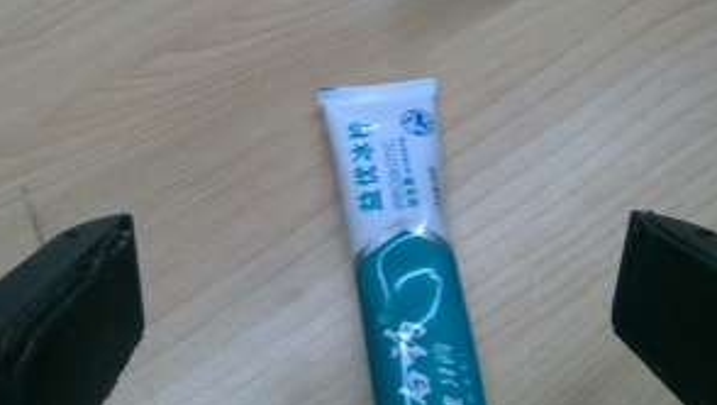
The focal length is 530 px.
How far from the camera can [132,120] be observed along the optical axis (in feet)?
0.712

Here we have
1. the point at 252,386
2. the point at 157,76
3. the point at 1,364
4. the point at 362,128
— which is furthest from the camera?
the point at 157,76

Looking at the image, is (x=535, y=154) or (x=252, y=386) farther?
(x=535, y=154)

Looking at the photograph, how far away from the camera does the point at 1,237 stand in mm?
198

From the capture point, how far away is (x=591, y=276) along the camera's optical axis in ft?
0.618

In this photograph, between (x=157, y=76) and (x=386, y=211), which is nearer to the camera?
(x=386, y=211)

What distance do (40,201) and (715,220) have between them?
10.01 inches

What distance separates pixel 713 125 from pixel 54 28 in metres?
0.283

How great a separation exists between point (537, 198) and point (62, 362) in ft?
0.562

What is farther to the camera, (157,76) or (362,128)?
(157,76)

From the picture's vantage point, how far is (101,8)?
0.241m

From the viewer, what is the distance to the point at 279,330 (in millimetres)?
183

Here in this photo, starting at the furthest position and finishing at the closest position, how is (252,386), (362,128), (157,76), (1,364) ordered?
(157,76)
(362,128)
(252,386)
(1,364)

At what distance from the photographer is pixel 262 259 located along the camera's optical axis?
0.632 ft

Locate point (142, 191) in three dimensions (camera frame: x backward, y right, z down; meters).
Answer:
(-0.204, -0.086, -0.004)

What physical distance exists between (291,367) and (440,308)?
55mm

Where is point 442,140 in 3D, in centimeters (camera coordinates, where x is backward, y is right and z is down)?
(-21.0, 3.2, -2.4)

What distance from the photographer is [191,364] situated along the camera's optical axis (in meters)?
0.179

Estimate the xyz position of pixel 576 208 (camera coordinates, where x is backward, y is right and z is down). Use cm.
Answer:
(-19.8, 7.9, 0.2)

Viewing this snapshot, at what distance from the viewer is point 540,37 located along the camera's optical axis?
227 mm

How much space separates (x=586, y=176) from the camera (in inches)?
7.99

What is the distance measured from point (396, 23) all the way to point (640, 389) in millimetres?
166

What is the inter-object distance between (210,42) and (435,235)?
0.134 m
